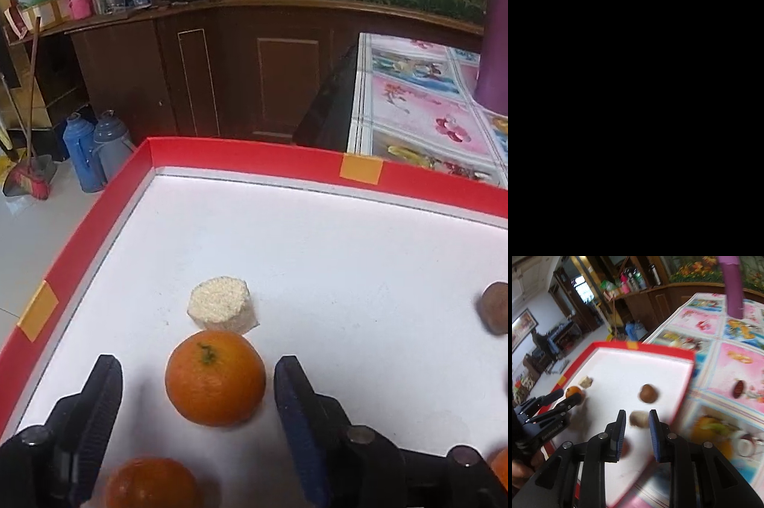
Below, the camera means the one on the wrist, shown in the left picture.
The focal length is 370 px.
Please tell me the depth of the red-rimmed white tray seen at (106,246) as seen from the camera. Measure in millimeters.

Approximately 187 millimeters.

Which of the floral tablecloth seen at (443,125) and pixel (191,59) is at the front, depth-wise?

The floral tablecloth seen at (443,125) is closer to the camera.

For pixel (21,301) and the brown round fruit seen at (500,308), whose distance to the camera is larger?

The more distant is pixel (21,301).

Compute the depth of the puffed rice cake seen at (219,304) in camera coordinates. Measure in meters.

The puffed rice cake seen at (219,304) sits about 0.148 meters away.

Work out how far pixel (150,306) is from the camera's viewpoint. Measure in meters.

That's 0.167 meters.

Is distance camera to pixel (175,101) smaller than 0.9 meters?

no

